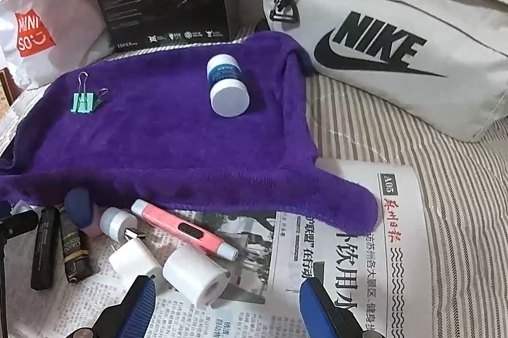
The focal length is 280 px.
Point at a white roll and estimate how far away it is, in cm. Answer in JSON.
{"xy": [200, 280], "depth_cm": 15.2}
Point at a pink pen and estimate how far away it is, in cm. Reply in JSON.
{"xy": [158, 217], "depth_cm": 19.4}
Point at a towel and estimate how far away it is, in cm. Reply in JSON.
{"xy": [155, 142], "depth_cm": 25.3}
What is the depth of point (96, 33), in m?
0.370
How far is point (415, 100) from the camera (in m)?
0.222
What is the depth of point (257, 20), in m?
0.400
